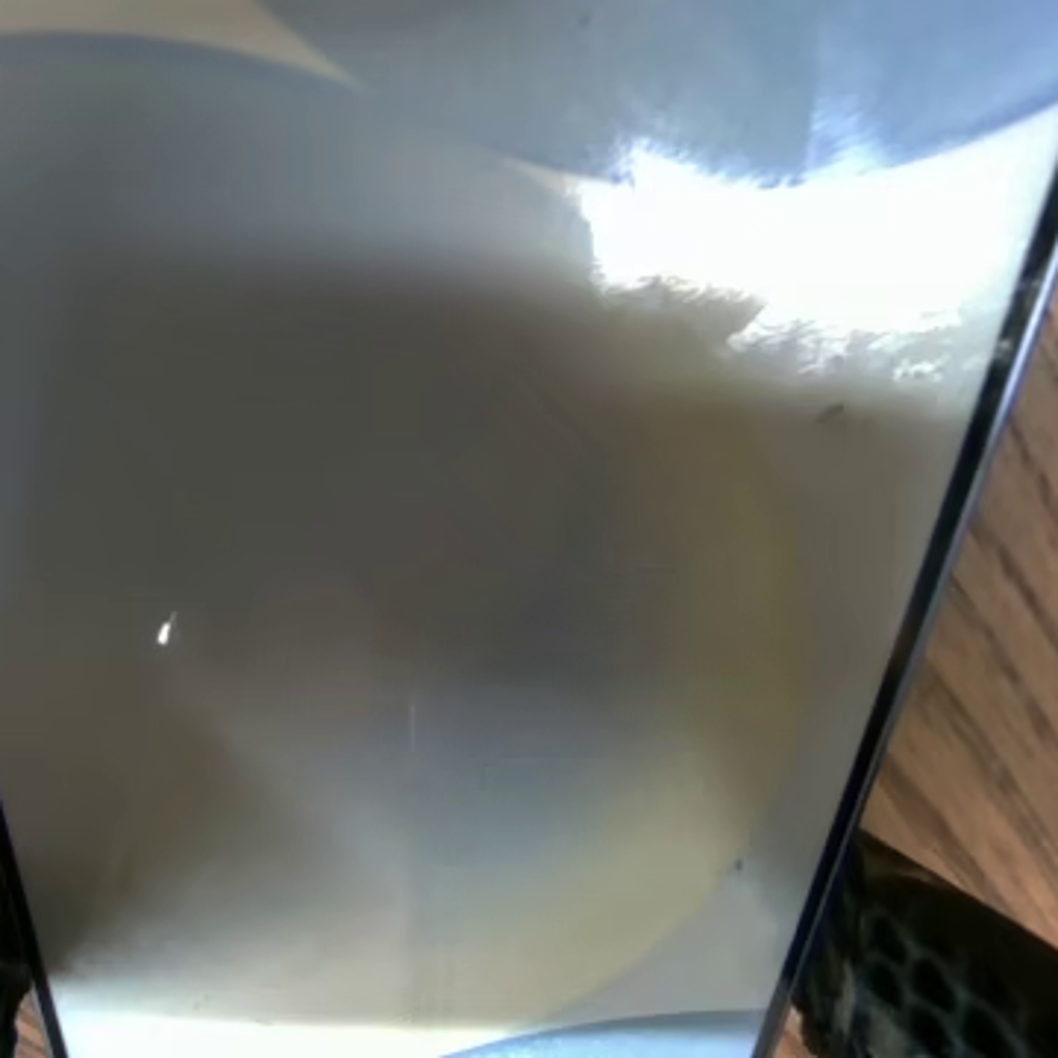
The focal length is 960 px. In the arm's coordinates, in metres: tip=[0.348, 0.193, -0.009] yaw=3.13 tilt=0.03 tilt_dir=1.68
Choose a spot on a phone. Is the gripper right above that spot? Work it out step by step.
Phone: pixel (442, 333)
Where the gripper would land: (413, 869)
Error right in the image ≈ 0.002 m
Error up in the image ≈ 0.055 m
Image right, in the arm's axes = (cos(yaw), sin(yaw)) = (cos(3.13), sin(3.13)) = (-1.000, 0.012)
Image up, in the arm's axes = (-sin(yaw), cos(yaw)) = (-0.012, -1.000)
Move = error right · image right + error up · image up = 0.002 · (-1.000, 0.012) + 0.055 · (-0.012, -1.000) = (-0.003, -0.055) m
Goal = tip + move = (0.348, 0.193) + (-0.003, -0.055) = (0.345, 0.138) m
Distance to move = √((-0.003)² + (-0.055)²) = 0.055 m
Lined up (within 0.02 m)? 0.055 ≥ 0.02, so no
